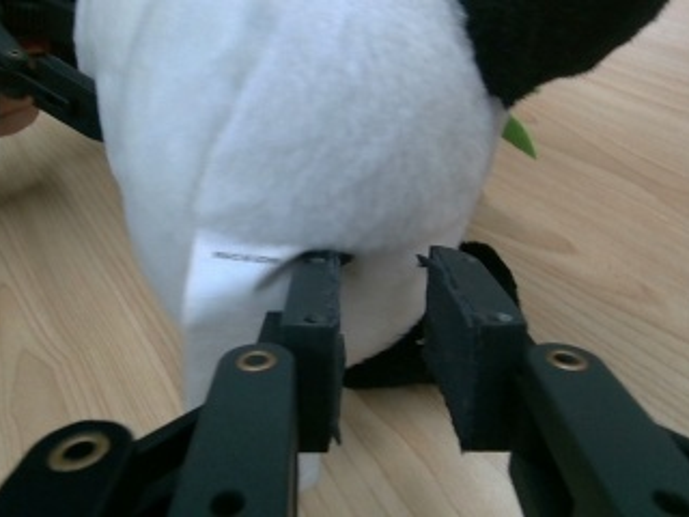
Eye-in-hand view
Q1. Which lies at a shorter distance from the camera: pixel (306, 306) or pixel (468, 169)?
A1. Pixel (306, 306).

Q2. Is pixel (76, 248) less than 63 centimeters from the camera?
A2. Yes.

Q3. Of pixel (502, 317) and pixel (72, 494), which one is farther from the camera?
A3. Pixel (502, 317).

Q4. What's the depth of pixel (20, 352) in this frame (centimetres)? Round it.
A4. Around 23 centimeters.

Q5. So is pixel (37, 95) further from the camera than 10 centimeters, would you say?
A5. Yes.

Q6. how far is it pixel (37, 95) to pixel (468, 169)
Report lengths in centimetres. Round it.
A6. Around 19 centimeters.

